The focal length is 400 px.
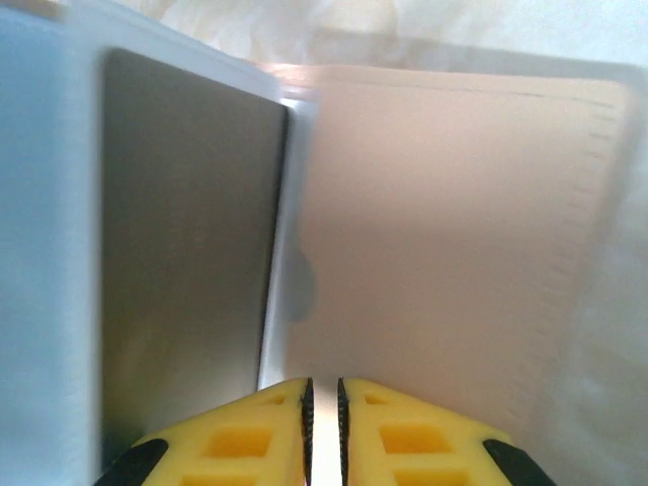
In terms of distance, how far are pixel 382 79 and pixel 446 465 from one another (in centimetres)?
8.4

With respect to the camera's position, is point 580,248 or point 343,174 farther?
point 343,174

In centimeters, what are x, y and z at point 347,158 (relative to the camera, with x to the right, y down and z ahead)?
(0.6, -2.4, 10.6)

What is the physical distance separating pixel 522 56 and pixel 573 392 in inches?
2.53

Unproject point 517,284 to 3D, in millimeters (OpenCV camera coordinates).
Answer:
(38, 7, 78)

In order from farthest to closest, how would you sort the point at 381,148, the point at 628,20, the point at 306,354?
the point at 306,354 → the point at 381,148 → the point at 628,20

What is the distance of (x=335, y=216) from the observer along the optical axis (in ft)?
0.361

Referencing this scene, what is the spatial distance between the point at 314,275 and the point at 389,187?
35mm

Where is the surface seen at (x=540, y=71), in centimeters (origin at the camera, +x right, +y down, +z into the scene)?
(4.1, -3.3, 7.4)

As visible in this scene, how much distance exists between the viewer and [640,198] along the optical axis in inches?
2.56

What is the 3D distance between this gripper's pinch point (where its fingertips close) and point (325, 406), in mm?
23

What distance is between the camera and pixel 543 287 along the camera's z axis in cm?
7.5

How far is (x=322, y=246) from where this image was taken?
0.113 metres

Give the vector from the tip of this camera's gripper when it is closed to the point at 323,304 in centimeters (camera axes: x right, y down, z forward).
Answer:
(-0.1, -1.9, 2.0)

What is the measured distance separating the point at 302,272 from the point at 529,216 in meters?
0.064

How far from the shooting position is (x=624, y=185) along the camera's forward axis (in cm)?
6.6

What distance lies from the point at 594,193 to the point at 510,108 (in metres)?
0.023

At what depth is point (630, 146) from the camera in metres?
0.066

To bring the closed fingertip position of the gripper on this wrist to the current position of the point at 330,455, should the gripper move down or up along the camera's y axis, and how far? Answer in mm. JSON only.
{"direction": "down", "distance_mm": 24}

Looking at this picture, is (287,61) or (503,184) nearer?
(503,184)

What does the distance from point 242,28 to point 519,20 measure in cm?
9.3

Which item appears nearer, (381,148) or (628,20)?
(628,20)

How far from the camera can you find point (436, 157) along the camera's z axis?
89 mm

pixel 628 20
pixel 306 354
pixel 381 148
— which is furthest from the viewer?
pixel 306 354

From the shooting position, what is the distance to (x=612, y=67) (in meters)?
0.067

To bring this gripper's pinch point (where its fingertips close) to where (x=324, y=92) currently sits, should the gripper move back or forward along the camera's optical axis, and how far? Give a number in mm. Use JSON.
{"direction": "forward", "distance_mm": 18}

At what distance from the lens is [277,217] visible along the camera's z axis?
0.120 meters
